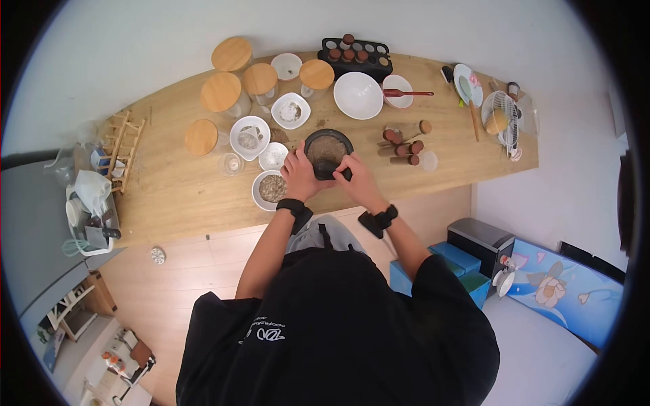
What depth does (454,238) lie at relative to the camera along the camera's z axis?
158.4 centimetres

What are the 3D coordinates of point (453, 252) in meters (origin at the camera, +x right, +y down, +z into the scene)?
(1.190, 0.430, 1.486)

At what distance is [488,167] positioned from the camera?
2.366 feet

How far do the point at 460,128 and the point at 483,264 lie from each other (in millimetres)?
1208

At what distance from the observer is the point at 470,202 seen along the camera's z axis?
172.4cm

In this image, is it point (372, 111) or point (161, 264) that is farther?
point (161, 264)

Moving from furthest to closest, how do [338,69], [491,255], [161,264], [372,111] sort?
[161,264] → [491,255] → [372,111] → [338,69]

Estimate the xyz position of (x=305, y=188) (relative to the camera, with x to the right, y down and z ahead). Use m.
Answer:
(-0.023, -0.032, 0.459)

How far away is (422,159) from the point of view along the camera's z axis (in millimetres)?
607

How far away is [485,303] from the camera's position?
1.032 metres

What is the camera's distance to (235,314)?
10.57 inches

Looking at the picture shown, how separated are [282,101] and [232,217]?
37.5 cm

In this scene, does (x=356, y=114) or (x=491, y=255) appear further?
(x=491, y=255)

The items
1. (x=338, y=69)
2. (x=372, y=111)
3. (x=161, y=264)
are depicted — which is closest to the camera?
(x=338, y=69)

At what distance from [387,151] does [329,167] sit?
0.259m

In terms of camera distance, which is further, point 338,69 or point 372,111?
point 372,111

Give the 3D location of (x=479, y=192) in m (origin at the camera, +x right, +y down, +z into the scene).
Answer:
(1.614, -0.105, 1.588)

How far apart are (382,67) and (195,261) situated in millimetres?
1674

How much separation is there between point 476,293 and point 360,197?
4.114 ft

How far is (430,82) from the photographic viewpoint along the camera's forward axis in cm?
61.2

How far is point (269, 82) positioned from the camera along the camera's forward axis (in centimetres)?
42.8

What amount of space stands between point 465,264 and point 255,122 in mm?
1669

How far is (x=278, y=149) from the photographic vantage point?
1.874 feet
